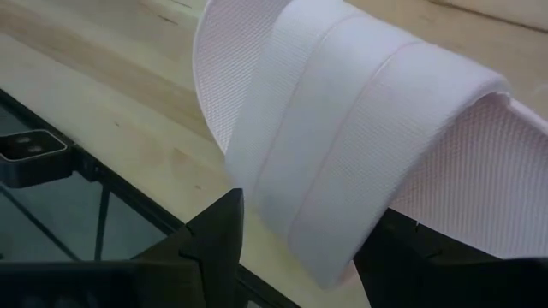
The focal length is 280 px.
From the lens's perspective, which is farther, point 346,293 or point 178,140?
point 178,140

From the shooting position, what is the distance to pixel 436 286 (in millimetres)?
55

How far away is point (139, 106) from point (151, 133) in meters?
0.02

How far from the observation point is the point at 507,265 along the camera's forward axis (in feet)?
0.13

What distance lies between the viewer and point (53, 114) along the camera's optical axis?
27.0 centimetres

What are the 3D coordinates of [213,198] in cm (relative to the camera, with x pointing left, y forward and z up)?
(4.1, 19.5, -3.3)

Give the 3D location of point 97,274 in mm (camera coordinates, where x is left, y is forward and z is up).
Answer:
(22, 35, -15)

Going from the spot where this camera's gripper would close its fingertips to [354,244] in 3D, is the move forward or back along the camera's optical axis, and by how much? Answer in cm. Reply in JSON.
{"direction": "back", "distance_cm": 2.5}

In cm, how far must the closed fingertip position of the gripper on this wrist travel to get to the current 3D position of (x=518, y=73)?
10.0

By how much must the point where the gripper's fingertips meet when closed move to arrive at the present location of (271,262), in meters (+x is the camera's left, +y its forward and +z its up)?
(0.011, 0.072, -0.054)

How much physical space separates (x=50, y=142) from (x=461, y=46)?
0.999 ft

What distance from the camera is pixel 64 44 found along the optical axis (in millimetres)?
240

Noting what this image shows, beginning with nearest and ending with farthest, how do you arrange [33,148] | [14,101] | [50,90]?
[33,148] → [50,90] → [14,101]

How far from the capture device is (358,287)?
0.515 ft

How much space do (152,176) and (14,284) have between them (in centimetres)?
19.4

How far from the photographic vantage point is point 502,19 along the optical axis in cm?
10.9

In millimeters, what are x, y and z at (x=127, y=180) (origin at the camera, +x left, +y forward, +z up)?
(123, 236, -25)

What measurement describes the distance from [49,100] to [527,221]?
362 mm

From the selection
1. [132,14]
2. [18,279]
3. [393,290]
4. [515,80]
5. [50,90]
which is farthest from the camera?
[50,90]

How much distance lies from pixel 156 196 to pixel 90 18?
15.1cm

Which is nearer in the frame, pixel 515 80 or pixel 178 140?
pixel 515 80

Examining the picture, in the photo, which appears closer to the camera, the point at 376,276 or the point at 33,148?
the point at 376,276

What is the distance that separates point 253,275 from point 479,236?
0.438ft

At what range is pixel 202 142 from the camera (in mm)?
190

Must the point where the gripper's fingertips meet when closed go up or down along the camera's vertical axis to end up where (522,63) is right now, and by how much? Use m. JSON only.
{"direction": "up", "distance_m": 0.053}

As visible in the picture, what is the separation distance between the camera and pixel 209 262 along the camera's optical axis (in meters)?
0.06

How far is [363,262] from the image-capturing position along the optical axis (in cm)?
8.6
